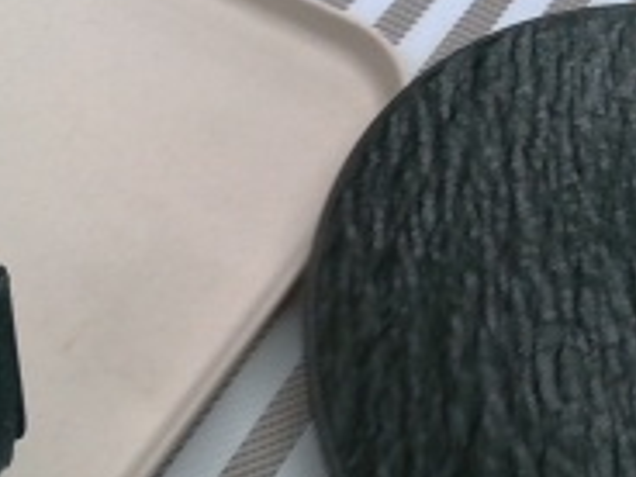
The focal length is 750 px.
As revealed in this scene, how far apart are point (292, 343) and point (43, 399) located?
6.5 centimetres

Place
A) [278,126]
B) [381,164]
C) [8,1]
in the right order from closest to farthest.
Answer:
[381,164], [278,126], [8,1]

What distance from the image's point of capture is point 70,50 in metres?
0.246

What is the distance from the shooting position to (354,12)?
0.257 metres

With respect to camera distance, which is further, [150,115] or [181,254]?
[150,115]

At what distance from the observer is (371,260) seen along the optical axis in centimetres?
18.8

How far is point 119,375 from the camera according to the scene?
192 mm

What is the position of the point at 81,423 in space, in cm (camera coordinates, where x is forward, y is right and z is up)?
(18.6, -5.9, -4.6)

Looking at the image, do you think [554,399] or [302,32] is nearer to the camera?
[554,399]

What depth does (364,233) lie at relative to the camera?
0.191 metres

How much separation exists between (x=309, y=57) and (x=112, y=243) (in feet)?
0.290

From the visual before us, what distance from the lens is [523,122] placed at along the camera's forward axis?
0.697 feet

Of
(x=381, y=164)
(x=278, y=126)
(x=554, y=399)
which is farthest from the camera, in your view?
(x=278, y=126)

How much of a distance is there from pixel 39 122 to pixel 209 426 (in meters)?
0.111

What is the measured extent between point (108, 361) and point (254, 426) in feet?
0.136

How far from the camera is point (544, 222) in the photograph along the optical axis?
0.658 feet

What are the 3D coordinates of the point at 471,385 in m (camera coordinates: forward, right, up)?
(0.177, 0.036, -0.035)

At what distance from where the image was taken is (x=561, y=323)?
0.188m

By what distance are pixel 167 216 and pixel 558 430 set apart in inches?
4.68

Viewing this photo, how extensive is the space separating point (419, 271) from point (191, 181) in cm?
7.5

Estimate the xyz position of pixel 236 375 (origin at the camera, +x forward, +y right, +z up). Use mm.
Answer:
(195, -21, -35)

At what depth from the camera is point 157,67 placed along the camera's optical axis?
0.796ft

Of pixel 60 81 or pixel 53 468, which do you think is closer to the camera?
pixel 53 468
